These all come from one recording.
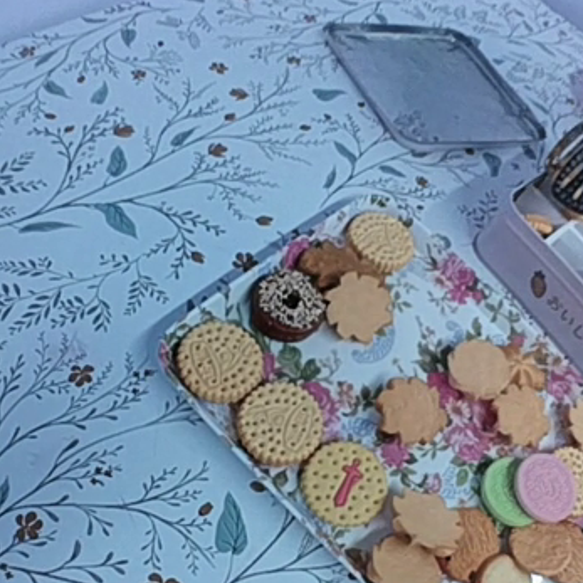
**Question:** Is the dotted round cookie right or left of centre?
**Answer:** right

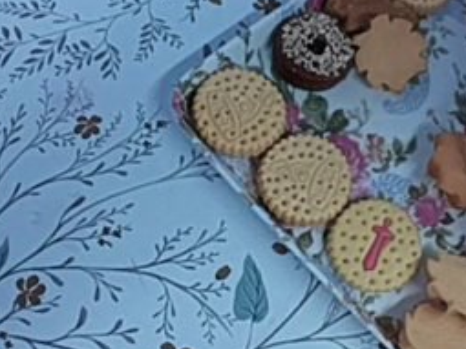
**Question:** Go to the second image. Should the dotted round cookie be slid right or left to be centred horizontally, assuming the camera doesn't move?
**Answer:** left

